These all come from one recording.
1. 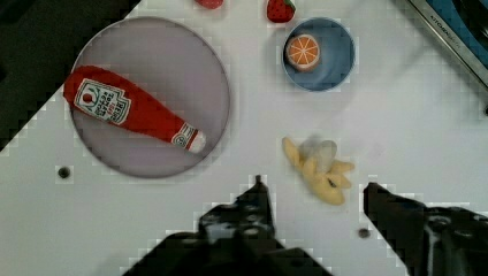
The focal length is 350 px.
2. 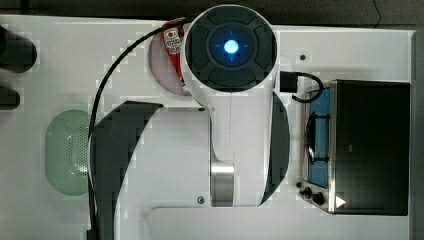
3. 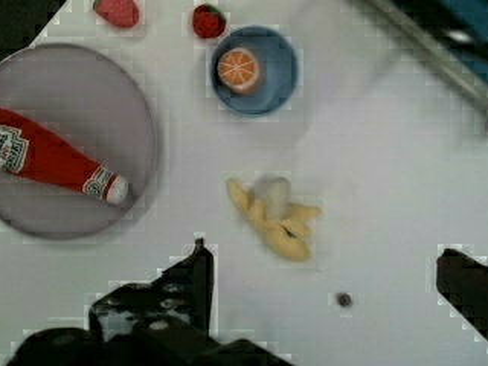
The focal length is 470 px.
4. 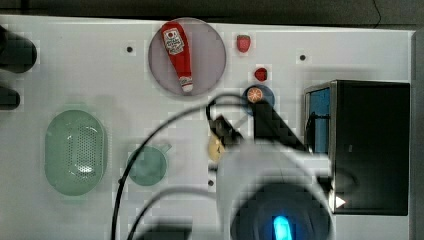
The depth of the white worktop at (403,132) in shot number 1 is 56.7 cm.
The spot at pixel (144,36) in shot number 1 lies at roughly 56.6 cm from the camera.
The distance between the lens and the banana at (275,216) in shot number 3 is 55.8 cm.
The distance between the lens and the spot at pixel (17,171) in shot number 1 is 56.9 cm.
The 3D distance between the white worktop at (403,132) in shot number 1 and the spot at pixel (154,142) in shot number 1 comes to 39.5 cm.
